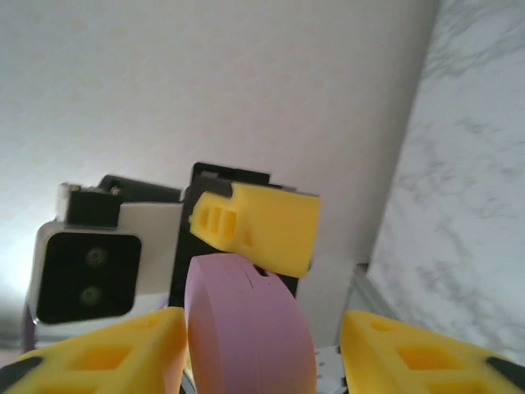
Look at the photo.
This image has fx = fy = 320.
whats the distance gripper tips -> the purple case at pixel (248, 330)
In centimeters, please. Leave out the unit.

1.9

